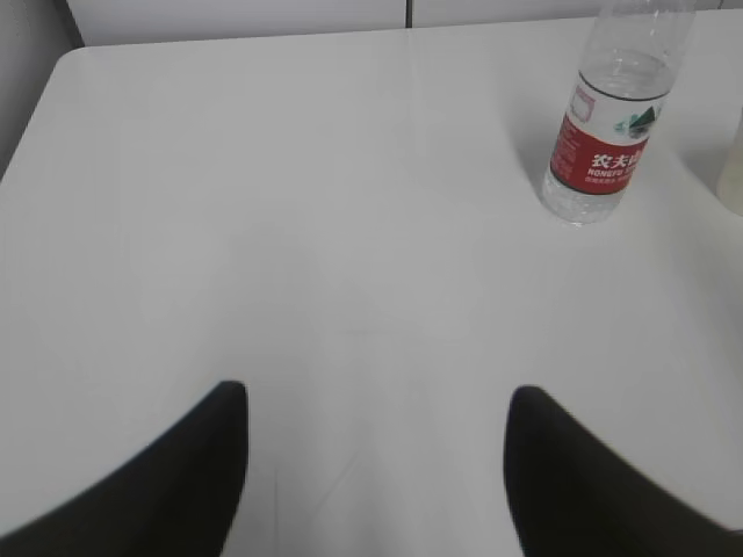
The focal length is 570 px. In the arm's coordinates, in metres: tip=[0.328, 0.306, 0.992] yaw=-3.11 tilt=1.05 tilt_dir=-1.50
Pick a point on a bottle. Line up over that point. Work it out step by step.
Bottle: pixel (604, 138)
Spot straight below the gripper: below the image
Offset right in the image ≈ 0.148 m
Offset up in the image ≈ 0.267 m
Image right, in the arm's axes = (cos(yaw), sin(yaw)) = (cos(-3.11), sin(-3.11)) = (-1.000, -0.032)
Image up, in the arm's axes = (-sin(yaw), cos(yaw)) = (0.032, -1.000)
Move = offset right × image right + offset up × image up = 0.148 × (-1.000, -0.032) + 0.267 × (0.032, -1.000) = (-0.139, -0.272) m
Target = tip + move = (0.328, 0.306) + (-0.139, -0.272) = (0.189, 0.034) m
Distance to move = √((-0.139)² + (-0.272)²) = 0.305 m
Already lined up (within 0.02 m)? 0.305 ≥ 0.02, so no
